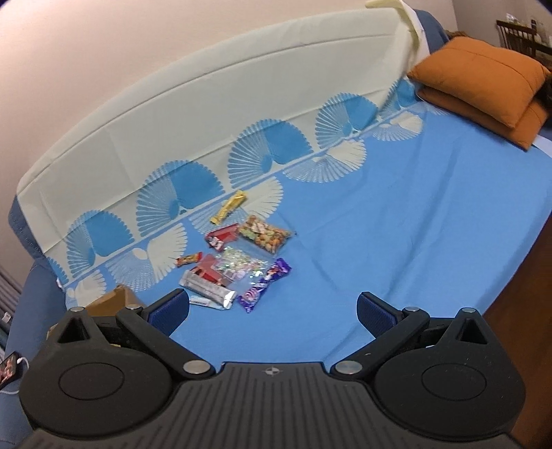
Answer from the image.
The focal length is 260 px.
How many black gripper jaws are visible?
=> There are two black gripper jaws.
the depth at the open cardboard box at column 114, row 299 (inches)? Tell me briefly.
=> 17.2 inches from the camera.
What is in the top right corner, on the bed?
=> It is a pair of stacked brownish-orange cushions or pillows.
How far off is the spot at pixel column 207, row 182 from whoever took this picture (inches)? Tell me briefly.
=> About 27.7 inches from the camera.
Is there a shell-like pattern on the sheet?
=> Yes, the sheet has a fan or shell-like pattern along one side.
Work out whether the silver bar at column 207, row 288 or the cream padded headboard at column 207, row 97 is the more distant one. Answer in a sentence.
=> The cream padded headboard lies farther out.
